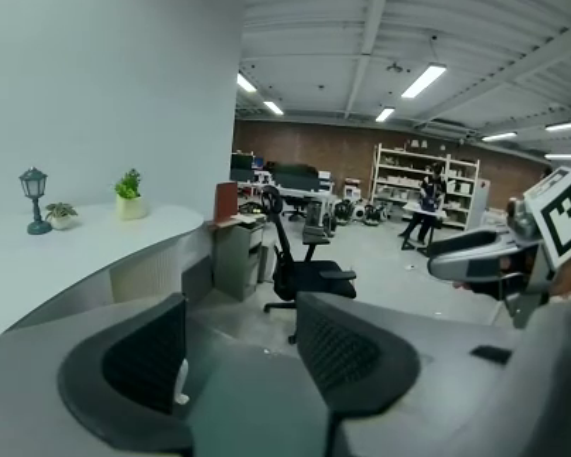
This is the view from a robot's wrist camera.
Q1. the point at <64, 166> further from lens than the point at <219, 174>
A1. No.

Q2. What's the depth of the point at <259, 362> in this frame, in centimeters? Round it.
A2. Approximately 111 cm.

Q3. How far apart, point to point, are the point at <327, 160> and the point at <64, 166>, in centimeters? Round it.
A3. Approximately 527 cm.

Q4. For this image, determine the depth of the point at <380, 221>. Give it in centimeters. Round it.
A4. Approximately 549 cm.

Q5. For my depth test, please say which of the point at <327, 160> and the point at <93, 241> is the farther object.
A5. The point at <327, 160>.

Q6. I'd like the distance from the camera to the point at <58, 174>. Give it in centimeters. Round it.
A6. Approximately 54 cm.

